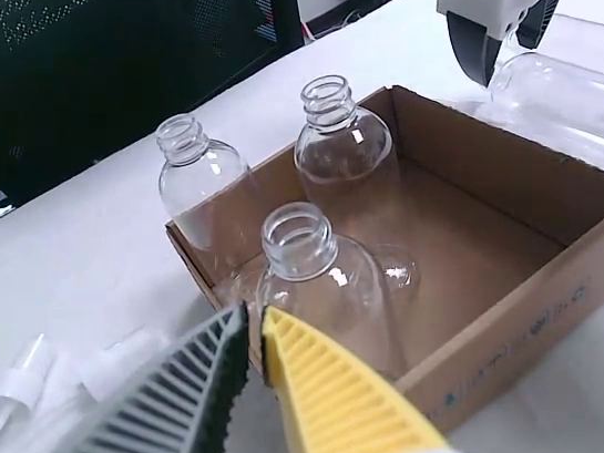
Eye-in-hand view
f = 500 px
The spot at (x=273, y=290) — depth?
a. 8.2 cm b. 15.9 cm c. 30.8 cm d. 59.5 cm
b
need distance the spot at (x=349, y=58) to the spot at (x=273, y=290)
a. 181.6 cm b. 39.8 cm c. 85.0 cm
b
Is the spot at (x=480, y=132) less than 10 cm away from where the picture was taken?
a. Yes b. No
b
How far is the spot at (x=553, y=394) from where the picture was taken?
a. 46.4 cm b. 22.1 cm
b
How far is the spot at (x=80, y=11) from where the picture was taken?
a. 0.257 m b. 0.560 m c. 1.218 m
b
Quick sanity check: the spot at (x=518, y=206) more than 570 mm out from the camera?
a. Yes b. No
b
